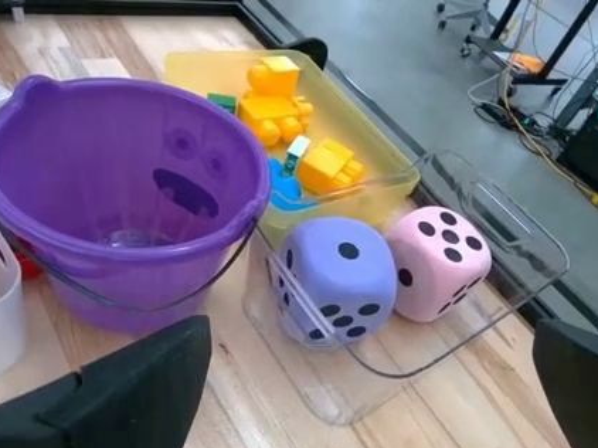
Operator: Left or right of the claw is the pink die at [439, 250]?
a: left b: right
Robot: b
Operator: How far does the arm still need to advance before the fingertips are even with the purple die at [336, 254]?
a: 4.3 inches b: 9.2 inches
Robot: b
Operator: Going 7 inches along the direction the fingers point: short of the pink die at [439, 250] still?
a: No b: Yes
Robot: b
Operator: distance left right from fingers to the purple die at [336, 254]?
Robot: left: 0.3 inches
